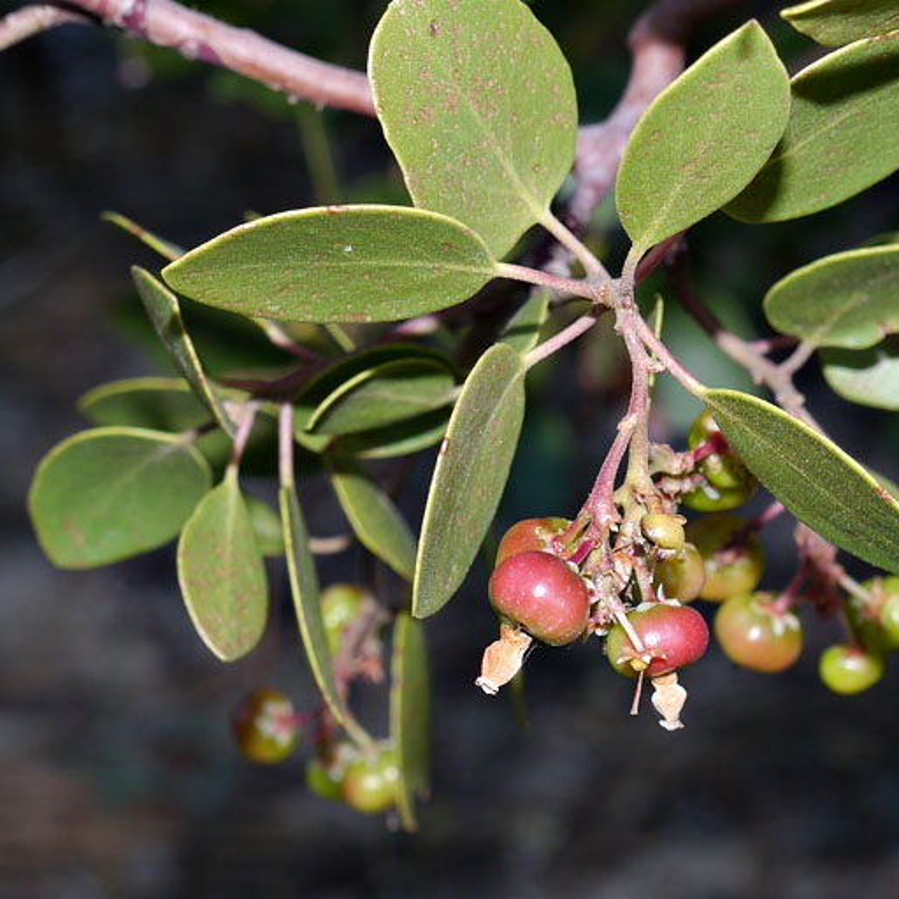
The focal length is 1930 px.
Query: Camera-to-spot at (273, 297) range? Use mm. Leave out the unit.
Result: 151
Query: Can you estimate how far the green leaf @ (336, 266) is from the spot at (273, 297)? Use mm. Leave out the unit.
Result: 6
Query: is the spot at (299, 276) behind the spot at (141, 408) depth-wise
(Y/N)
Result: N.
Query: distance from camera to the spot at (822, 143)? Use mm. Leave out the unit.
Result: 164
Query: Can you measure the spot at (299, 276) to the spot at (141, 408)? Use mm. Leave out the unit.
Result: 78
Query: Distance of the green leaf @ (336, 266) from the lens? Use mm. Leave out the unit.
Result: 152
